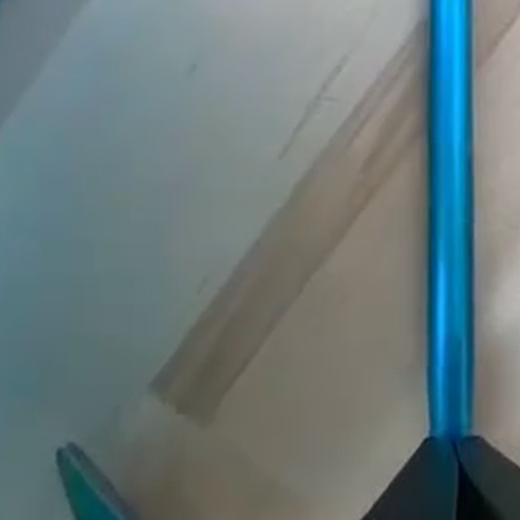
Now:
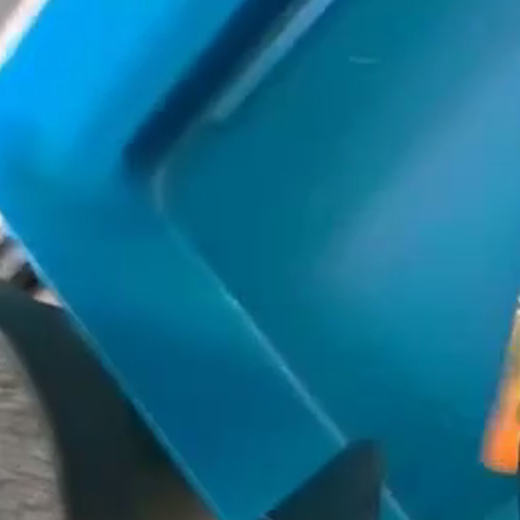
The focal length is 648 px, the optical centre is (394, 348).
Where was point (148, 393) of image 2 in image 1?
out of view
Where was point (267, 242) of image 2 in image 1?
out of view
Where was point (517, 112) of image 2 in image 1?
out of view
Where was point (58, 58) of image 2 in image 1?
out of view
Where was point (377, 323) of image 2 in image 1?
out of view
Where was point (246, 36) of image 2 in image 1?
out of view
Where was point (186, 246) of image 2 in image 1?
out of view
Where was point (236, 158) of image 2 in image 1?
out of view
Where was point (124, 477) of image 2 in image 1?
out of view
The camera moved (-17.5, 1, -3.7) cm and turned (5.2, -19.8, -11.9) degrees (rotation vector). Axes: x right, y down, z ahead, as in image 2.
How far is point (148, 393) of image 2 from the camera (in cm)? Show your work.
Match in image 1: out of view, so can't triangulate
Estimated depth: about 15.9 cm
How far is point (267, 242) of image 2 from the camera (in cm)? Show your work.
Match in image 1: out of view, so can't triangulate
Estimated depth: about 21.7 cm
